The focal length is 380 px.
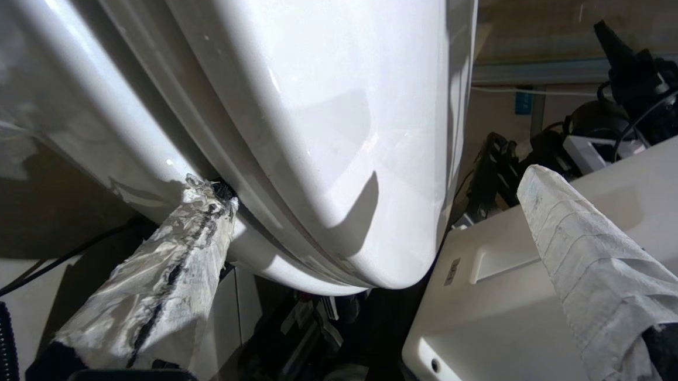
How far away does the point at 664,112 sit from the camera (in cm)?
52.6

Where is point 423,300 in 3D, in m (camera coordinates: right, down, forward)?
(0.087, 0.113, 0.387)

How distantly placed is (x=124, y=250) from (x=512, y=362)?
490 millimetres

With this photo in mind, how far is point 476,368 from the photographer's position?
325 millimetres

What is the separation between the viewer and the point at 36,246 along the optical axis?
444 millimetres

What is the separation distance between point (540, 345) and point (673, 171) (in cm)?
16.3

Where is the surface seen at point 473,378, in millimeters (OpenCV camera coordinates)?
(120, 168, 332)

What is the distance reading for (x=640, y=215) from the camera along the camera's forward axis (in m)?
0.264

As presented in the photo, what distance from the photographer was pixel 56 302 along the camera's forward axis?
45.6 cm

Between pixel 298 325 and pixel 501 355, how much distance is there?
296mm

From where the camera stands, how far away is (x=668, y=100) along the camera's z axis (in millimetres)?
522

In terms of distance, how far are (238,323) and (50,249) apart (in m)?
0.256

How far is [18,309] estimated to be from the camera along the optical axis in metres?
0.426

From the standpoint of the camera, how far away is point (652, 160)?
301mm

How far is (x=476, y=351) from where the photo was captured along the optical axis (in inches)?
12.50

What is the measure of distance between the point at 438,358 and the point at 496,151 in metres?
0.433

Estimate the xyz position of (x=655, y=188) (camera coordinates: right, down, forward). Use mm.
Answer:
(232, -1, 275)
